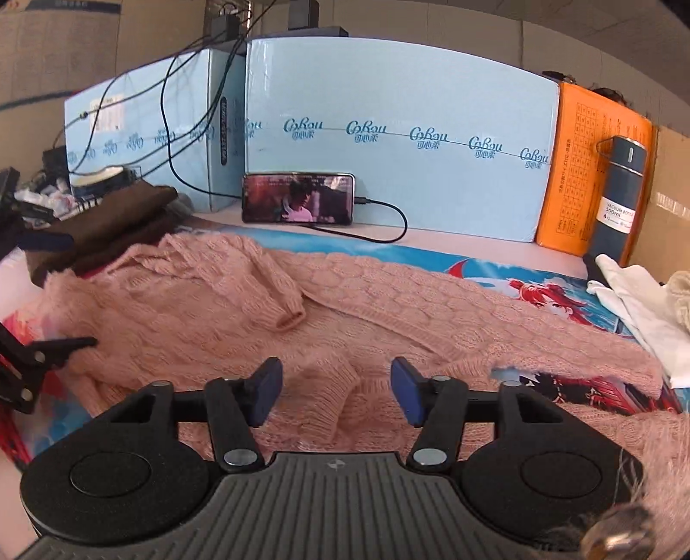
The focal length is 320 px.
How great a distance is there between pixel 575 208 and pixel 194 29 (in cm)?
356.8

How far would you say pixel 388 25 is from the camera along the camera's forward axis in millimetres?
2916

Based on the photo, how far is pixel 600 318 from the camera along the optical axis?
263 millimetres

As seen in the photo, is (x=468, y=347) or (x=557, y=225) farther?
(x=557, y=225)

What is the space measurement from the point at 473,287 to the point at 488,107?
0.281 metres

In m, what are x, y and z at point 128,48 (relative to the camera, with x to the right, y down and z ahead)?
(-1.613, -1.878, 1.596)

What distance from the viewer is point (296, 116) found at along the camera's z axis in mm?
392

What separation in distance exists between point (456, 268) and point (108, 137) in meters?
0.658

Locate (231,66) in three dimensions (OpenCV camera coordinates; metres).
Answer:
(-0.159, -0.344, 0.398)

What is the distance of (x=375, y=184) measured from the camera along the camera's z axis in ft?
1.409

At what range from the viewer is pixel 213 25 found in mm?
409

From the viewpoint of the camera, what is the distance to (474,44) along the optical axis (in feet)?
8.920

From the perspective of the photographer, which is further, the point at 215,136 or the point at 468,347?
the point at 215,136

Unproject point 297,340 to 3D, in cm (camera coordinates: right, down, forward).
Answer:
(-2.5, 3.6, 21.5)

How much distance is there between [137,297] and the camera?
0.793ft

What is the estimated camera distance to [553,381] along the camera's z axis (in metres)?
0.186

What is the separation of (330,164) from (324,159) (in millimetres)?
12

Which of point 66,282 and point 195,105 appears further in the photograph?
point 195,105

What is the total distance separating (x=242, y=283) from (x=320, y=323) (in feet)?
0.237

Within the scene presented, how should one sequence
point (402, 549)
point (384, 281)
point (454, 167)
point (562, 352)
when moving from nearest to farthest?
1. point (402, 549)
2. point (562, 352)
3. point (384, 281)
4. point (454, 167)

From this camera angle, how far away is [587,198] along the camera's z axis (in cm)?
38.7

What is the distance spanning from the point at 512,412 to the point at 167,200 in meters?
0.420

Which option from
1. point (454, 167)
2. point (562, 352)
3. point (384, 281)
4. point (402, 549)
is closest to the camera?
point (402, 549)
